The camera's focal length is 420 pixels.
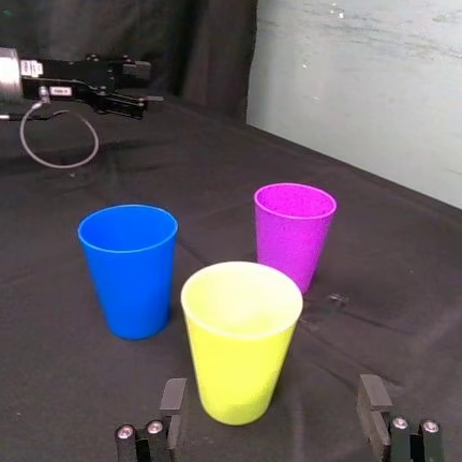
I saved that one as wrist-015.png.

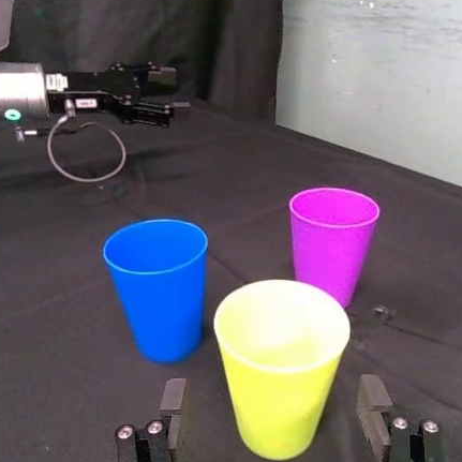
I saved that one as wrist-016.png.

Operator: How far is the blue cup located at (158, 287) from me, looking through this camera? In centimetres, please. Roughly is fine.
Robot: 24 cm
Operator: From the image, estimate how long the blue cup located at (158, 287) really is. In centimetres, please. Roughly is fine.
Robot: 9 cm
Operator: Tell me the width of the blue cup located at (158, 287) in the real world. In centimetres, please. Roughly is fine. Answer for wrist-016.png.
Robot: 5 cm
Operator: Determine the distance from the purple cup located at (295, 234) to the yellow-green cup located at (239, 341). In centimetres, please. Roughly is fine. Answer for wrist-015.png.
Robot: 13 cm
